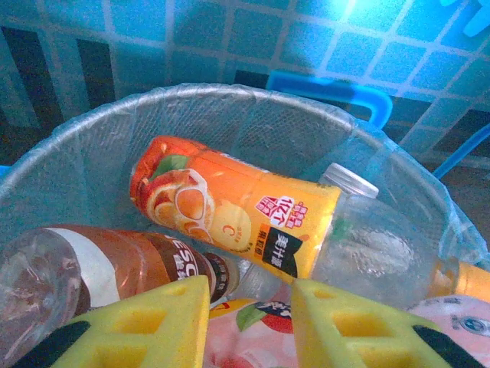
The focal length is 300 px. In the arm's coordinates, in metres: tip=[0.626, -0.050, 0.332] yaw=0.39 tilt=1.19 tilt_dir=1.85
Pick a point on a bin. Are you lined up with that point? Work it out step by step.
Bin: pixel (72, 179)
Spot straight below the gripper: (212, 344)
Error right in the picture ≈ -0.089 m
Error up in the picture ≈ 0.075 m
Picture right, in the arm's axes = (cos(yaw), sin(yaw)) = (cos(0.39), sin(0.39)) = (0.925, 0.380)
Picture up, in the arm's axes = (-sin(yaw), cos(yaw)) = (-0.380, 0.925)
Move = error right × picture right + error up × picture up = -0.089 × (0.925, 0.380) + 0.075 × (-0.380, 0.925) = (-0.111, 0.036) m
Target = tip + move = (0.626, -0.050) + (-0.111, 0.036) = (0.515, -0.014) m
Length of the move = √((-0.111)² + 0.036²) = 0.117 m
Lined up (within 0.02 m)? 0.117 ≥ 0.02, so no
